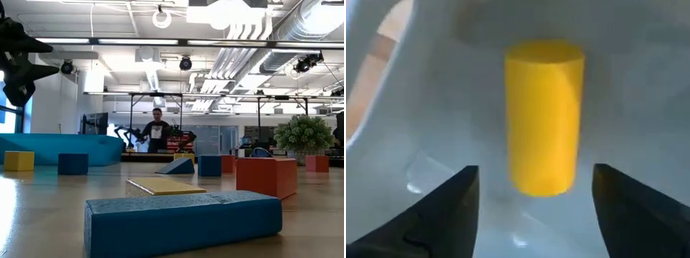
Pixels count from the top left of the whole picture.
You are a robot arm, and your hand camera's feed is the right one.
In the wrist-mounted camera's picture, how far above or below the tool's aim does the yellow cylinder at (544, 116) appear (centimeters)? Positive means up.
1.3

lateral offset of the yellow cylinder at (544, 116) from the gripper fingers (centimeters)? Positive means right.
0.3

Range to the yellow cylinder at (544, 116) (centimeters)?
12.6

